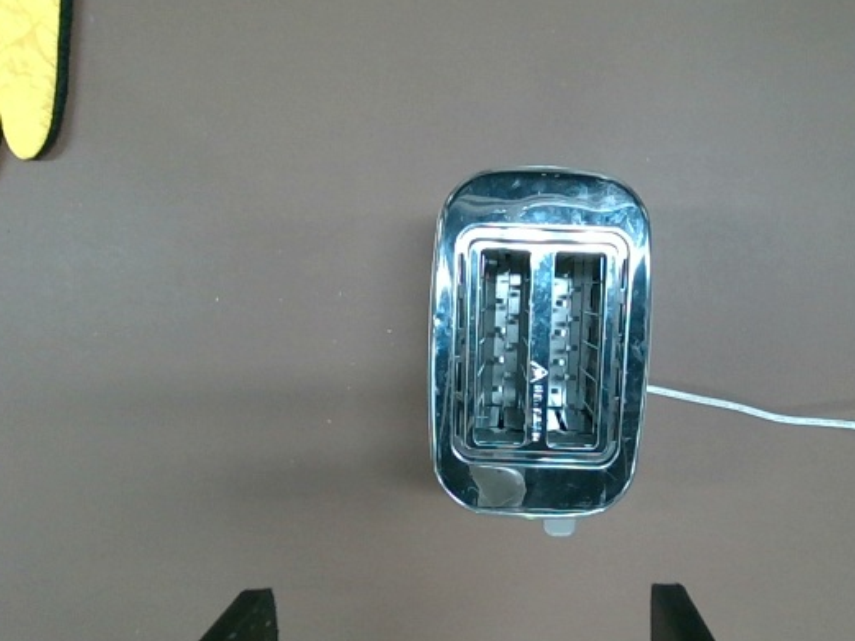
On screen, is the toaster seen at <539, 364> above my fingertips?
yep
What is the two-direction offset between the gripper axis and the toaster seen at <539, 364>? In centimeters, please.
3.6 cm to the right, 2.8 cm up
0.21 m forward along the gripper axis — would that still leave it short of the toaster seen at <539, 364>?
yep
